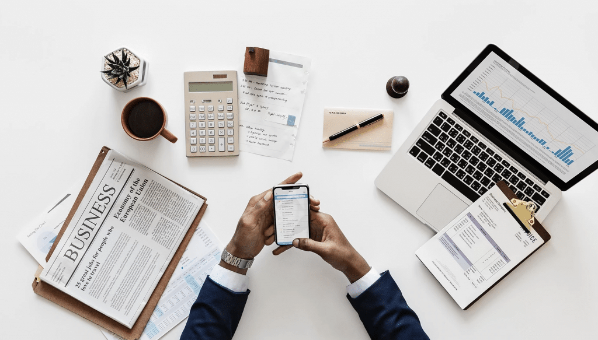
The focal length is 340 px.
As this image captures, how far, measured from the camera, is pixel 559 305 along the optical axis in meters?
0.96

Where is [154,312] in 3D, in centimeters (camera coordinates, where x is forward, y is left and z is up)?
(97, 41, -40)

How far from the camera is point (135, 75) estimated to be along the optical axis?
0.94 metres

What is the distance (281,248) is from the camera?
925 millimetres

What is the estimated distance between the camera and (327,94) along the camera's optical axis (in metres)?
0.99

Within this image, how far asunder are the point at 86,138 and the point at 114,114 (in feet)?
0.34

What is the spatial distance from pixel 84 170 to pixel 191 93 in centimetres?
38

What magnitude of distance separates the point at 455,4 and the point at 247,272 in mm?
972

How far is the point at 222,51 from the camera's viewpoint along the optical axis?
38.8 inches

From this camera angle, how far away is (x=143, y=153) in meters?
0.99

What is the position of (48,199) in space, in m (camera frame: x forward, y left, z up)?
(0.98, 0.72, -0.08)

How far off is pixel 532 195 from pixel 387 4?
0.66 metres

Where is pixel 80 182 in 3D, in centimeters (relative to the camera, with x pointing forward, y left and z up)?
(98, 62, -4)

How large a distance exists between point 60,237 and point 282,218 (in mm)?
633

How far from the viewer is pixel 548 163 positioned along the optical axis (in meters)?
0.88

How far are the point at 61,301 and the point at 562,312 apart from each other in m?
1.42

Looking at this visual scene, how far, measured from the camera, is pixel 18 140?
38.7 inches

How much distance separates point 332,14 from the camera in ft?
3.23
